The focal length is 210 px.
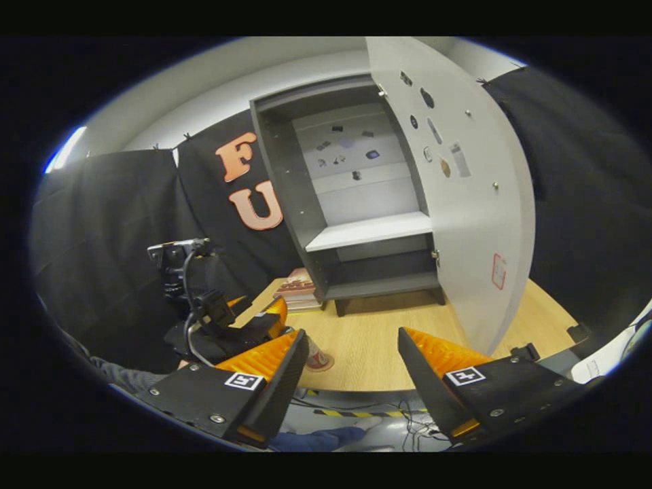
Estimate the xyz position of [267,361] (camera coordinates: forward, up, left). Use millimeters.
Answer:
(95, -74, 35)

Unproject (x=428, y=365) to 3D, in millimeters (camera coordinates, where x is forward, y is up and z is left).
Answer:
(78, -71, -52)

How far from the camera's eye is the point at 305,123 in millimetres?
717

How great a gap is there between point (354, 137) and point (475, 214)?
2.208 ft

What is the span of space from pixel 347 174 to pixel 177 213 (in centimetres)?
98.1

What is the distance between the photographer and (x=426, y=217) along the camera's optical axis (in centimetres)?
65.2

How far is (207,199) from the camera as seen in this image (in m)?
0.949

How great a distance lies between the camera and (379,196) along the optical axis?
82.8 centimetres

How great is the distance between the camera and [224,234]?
1043mm

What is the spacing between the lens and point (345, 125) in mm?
703

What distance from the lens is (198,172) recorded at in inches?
34.78

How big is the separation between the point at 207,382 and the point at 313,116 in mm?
939

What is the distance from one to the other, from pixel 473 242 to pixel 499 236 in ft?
0.295

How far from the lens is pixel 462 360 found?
0.074 m

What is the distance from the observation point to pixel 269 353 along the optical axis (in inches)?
4.16

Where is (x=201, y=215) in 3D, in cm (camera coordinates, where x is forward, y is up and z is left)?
(97.0, 19.8, 70.1)

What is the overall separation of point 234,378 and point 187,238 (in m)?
1.235

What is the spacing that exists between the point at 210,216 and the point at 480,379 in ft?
3.953
